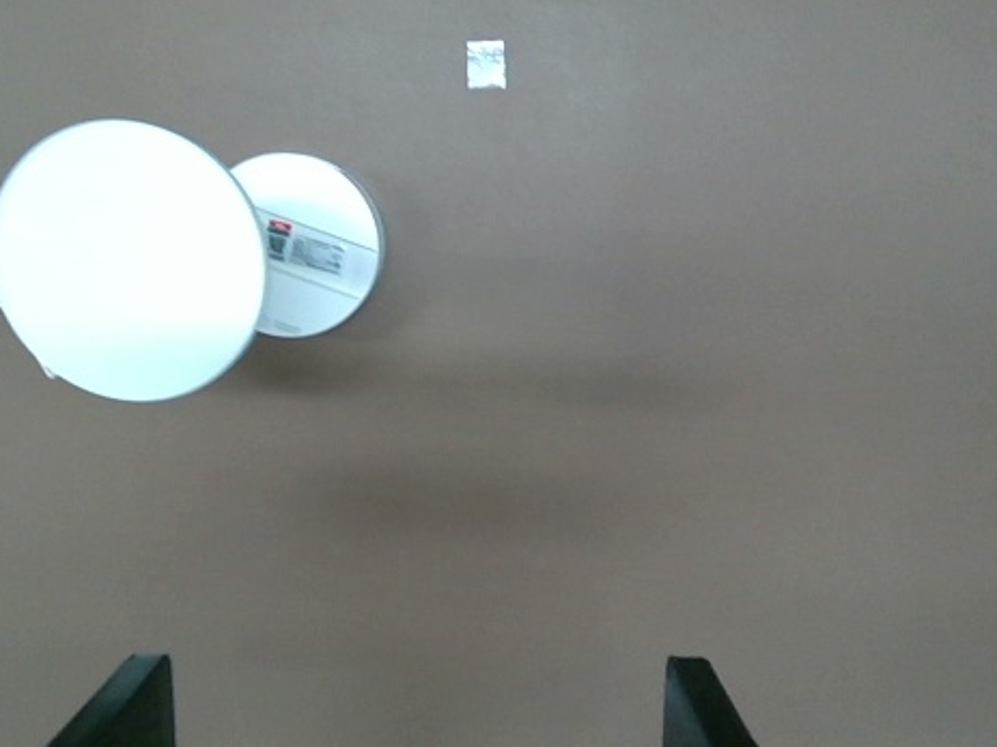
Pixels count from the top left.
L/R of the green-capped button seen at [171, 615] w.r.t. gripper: No green-capped button visible.
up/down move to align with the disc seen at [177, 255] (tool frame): 0.09 metres up.
